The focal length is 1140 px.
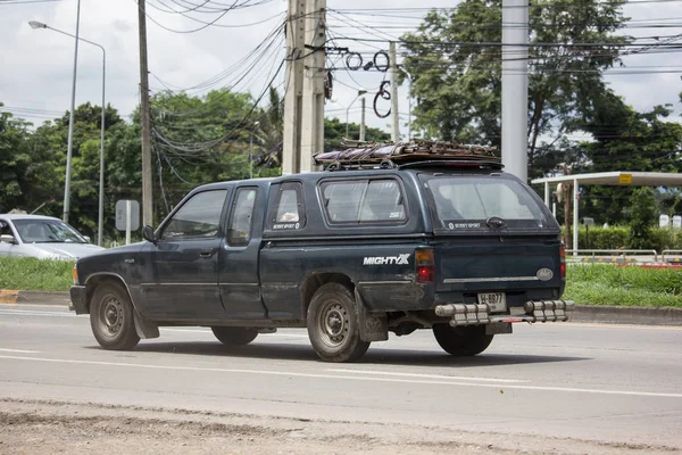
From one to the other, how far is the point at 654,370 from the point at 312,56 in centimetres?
1745

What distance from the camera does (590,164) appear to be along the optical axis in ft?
226

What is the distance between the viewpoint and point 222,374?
10023 mm

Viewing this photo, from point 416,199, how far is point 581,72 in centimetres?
5193

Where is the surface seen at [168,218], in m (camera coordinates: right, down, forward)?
(-1.88, -0.09, 12.49)

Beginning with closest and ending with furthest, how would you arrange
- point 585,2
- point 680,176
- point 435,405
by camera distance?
point 435,405, point 680,176, point 585,2

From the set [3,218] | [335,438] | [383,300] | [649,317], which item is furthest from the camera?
[3,218]

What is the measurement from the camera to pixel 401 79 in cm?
6112

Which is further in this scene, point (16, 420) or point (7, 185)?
point (7, 185)

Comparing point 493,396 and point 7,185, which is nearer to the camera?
point 493,396

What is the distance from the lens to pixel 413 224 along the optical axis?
10273 millimetres

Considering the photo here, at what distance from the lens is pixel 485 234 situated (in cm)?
1048

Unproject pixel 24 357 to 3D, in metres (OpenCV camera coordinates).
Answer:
(-3.21, 1.32, 11.59)

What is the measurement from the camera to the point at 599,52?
57500mm

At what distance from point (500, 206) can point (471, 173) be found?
429 millimetres

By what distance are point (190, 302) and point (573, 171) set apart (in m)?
58.5

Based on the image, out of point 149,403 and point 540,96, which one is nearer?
point 149,403

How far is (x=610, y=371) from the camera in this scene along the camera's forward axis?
10188 millimetres

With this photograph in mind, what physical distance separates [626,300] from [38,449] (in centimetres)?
1285

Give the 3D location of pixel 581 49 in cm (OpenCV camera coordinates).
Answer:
(1229, -910, 5844)

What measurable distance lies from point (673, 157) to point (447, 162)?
202ft

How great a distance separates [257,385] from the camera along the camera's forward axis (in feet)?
30.2

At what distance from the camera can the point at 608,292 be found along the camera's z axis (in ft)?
59.7
